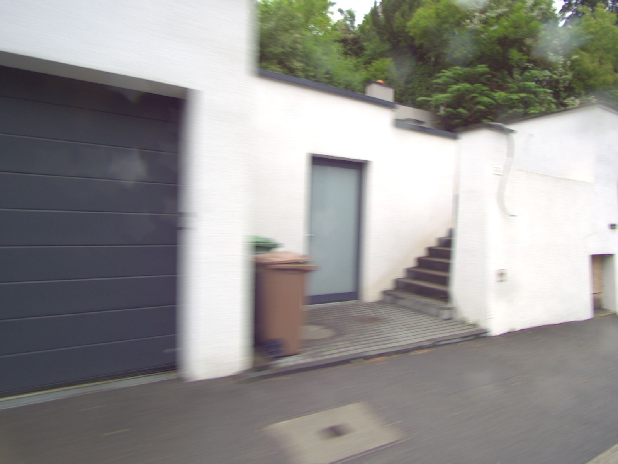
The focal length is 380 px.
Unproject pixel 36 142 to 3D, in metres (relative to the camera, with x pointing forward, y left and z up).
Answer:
(2.80, 1.95, 0.61)

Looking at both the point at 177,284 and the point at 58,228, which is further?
the point at 177,284

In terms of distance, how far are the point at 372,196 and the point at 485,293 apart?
229 cm

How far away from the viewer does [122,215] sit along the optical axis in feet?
10.2

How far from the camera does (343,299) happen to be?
6.25m

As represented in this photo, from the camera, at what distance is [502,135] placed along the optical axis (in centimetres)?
504

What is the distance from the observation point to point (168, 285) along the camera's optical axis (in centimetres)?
331

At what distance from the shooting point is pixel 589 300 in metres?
6.69

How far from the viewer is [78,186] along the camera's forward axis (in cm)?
293

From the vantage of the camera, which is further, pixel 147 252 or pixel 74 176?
pixel 147 252

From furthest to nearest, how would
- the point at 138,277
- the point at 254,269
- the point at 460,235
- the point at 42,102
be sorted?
the point at 460,235 → the point at 254,269 → the point at 138,277 → the point at 42,102

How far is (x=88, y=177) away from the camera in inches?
117

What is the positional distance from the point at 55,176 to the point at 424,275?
16.5 ft

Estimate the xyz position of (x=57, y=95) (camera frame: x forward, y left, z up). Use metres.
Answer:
(2.86, 1.83, 0.95)

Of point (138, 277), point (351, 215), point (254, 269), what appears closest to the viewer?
point (138, 277)

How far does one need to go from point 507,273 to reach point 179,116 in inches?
174

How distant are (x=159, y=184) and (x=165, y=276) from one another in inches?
29.4

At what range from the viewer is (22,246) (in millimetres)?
2791

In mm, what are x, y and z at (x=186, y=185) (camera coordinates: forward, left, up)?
(3046, 963, 355)

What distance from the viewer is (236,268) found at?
128 inches

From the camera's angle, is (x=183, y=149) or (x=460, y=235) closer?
(x=183, y=149)

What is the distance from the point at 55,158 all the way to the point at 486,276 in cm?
469

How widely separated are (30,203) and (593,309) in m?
8.12
